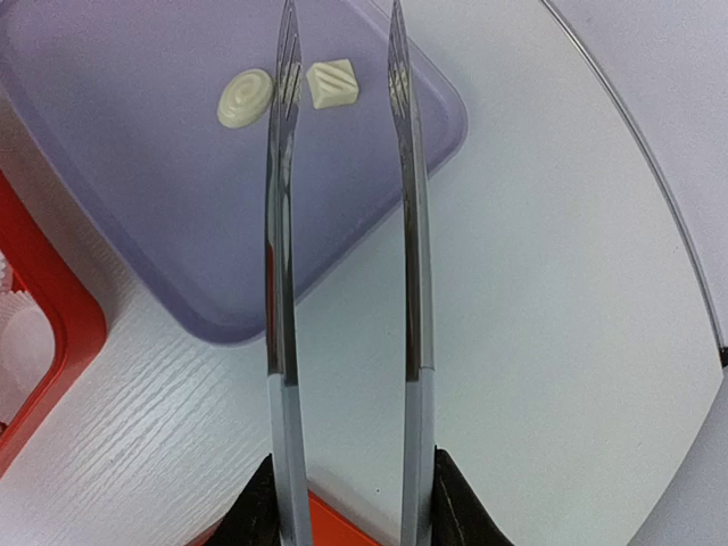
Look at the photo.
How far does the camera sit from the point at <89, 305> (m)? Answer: Close to 0.174 m.
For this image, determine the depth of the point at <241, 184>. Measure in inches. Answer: The depth is 8.2 in.
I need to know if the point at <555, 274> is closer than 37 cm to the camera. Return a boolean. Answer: true
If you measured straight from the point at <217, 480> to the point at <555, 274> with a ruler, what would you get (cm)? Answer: approx 27.4 cm
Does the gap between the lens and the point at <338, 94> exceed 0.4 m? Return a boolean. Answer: false
